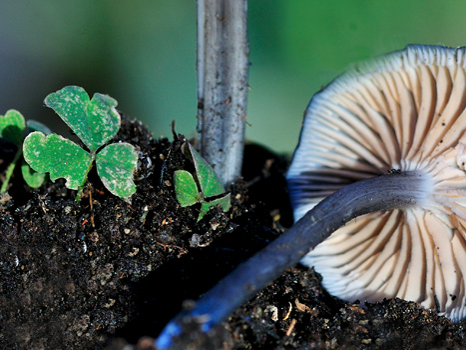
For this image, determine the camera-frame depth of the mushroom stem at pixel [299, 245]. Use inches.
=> It's 2.8 inches away.
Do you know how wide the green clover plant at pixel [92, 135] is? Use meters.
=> Close to 0.009 meters.
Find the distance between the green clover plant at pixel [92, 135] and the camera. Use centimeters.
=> 7.8 centimeters from the camera.
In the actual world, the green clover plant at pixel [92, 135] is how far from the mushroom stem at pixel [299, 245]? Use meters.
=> roughly 0.022 meters
